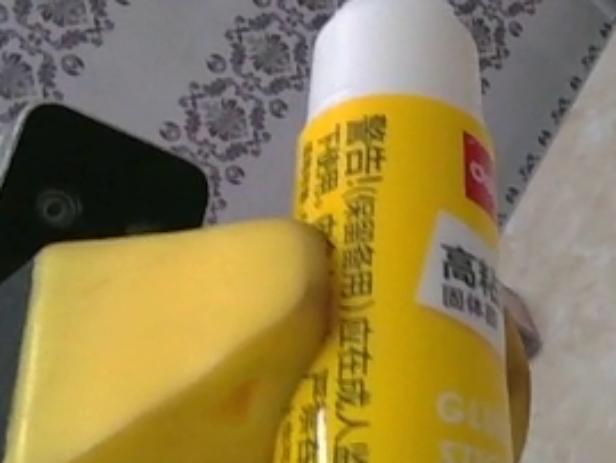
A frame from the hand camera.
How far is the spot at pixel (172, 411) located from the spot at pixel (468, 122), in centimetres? 4.9 centimeters.
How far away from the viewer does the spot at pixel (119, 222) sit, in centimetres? 18.8 centimeters.
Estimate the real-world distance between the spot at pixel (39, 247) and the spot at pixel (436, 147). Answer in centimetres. 9.9 centimeters.
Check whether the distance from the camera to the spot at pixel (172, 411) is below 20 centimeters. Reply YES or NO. YES.
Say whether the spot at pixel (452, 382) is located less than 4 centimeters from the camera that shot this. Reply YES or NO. NO.
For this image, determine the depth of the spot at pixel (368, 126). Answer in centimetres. 10.5 centimeters.
